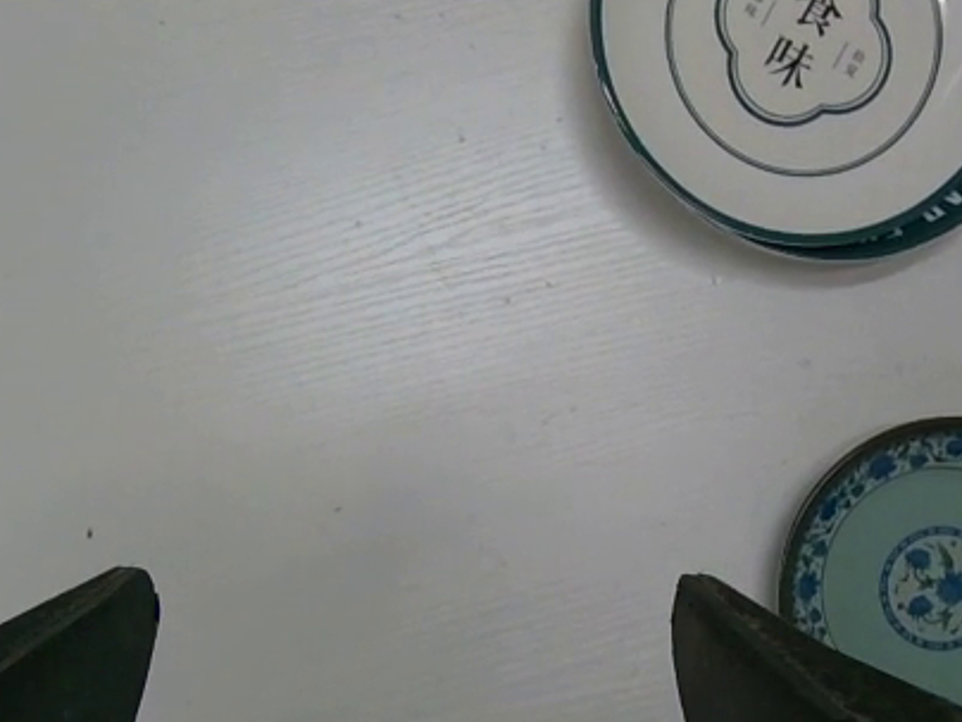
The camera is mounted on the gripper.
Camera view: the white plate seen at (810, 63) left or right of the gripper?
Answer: right
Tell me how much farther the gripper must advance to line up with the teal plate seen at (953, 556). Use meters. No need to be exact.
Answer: 0.15 metres
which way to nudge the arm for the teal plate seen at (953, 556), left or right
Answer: right
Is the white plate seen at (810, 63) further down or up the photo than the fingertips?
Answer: up
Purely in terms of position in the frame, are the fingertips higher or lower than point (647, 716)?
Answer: higher
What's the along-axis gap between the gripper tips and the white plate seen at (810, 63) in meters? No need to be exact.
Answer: 0.30 metres
